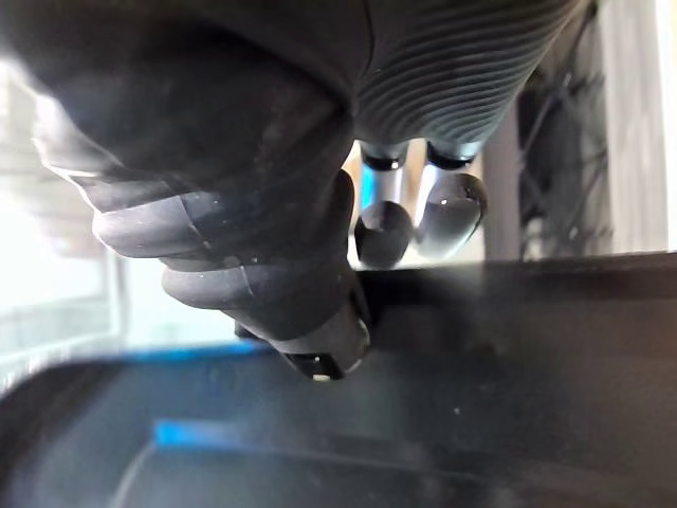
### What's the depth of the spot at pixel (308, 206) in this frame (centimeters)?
6.7 cm

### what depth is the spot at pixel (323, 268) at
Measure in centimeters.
7.8 cm

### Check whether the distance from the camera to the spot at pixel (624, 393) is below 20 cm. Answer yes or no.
yes

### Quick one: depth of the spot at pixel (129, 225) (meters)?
0.061 m

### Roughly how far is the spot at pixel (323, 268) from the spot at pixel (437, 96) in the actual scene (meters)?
0.047 m

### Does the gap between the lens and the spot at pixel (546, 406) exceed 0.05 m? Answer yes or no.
yes

